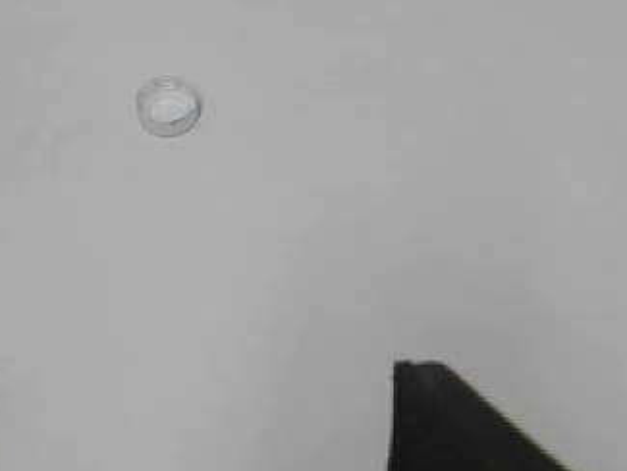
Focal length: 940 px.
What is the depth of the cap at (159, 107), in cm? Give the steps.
Real size ≈ 3.3 cm
Opposite edges: (136, 107), (201, 107)
Size in the image = 201 − 136 = 65 px
Distance = focal length × real size ÷ size in the image = 940 × 3.3 ÷ 65 = 47.7 cm
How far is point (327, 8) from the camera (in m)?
0.507
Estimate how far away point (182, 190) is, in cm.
44.1
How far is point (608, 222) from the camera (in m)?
0.422
